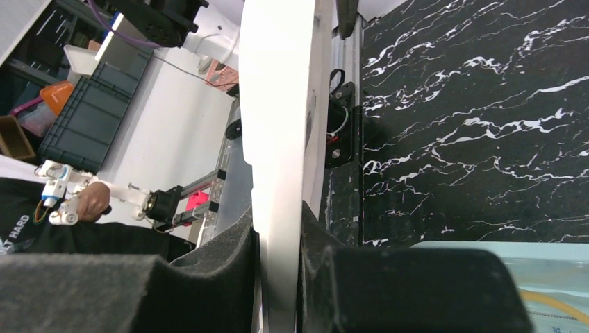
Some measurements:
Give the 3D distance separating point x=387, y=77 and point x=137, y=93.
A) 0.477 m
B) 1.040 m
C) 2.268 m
C

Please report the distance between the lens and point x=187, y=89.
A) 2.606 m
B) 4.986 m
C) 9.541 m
A

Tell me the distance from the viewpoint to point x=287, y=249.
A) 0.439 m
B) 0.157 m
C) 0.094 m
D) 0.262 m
C

